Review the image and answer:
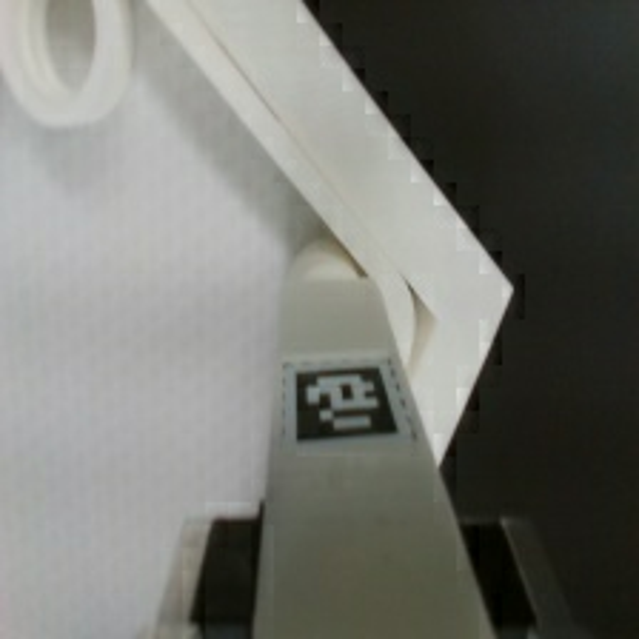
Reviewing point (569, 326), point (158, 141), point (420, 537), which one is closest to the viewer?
point (420, 537)

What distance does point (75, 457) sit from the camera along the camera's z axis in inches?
7.13

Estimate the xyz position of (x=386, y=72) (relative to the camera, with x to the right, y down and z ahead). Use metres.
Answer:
(0.024, -0.052, 0.172)

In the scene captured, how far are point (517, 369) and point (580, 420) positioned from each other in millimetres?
34

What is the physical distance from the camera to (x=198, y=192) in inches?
6.70

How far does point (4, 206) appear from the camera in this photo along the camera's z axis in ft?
0.539

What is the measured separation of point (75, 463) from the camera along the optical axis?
181 mm

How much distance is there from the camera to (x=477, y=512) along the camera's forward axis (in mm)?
204

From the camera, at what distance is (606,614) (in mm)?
219

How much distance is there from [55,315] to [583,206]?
211mm

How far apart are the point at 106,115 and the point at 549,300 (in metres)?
0.180

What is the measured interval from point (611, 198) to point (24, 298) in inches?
9.23

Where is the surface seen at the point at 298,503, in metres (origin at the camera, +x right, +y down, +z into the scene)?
(-0.004, 0.017, 0.071)

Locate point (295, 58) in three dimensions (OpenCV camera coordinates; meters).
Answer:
(-0.009, -0.045, 0.141)

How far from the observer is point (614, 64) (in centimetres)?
18.0

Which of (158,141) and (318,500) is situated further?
(158,141)

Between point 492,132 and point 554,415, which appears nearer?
point 492,132

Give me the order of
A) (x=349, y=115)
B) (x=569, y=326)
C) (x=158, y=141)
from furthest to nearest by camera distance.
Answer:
(x=569, y=326), (x=158, y=141), (x=349, y=115)

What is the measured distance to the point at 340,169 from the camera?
14.8 cm

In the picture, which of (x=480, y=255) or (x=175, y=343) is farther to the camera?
(x=175, y=343)

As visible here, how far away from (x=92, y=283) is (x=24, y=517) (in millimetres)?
64

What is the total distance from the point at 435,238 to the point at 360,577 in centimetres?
10.4

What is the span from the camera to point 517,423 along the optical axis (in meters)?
0.199
